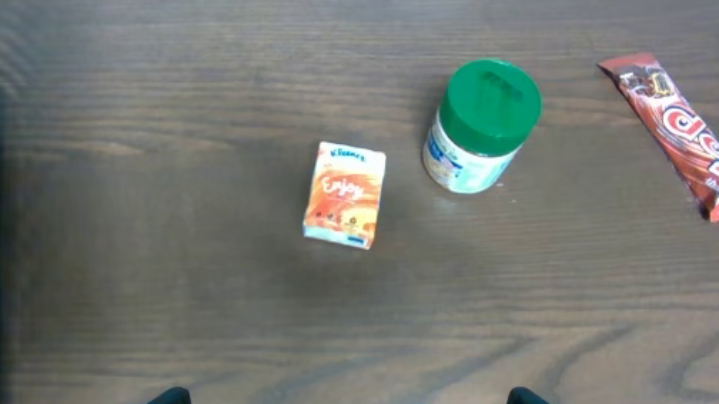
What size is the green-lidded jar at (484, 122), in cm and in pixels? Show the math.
Physical size ≈ 9.8 cm
Opposite edges: (457, 191), (508, 62)
Size in the image = √((508 − 457)² + (191 − 62)²) = 139 px
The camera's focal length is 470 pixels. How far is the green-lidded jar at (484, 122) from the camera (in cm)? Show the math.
Distance = focal length × physical size ÷ size in the image = 470 × 9.8 ÷ 139 = 33.1 cm
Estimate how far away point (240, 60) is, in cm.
41.7
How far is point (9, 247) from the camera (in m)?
0.341
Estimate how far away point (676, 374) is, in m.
0.334
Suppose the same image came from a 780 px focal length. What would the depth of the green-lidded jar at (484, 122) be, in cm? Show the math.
Distance = focal length × physical size ÷ size in the image = 780 × 9.8 ÷ 139 = 55.0 cm
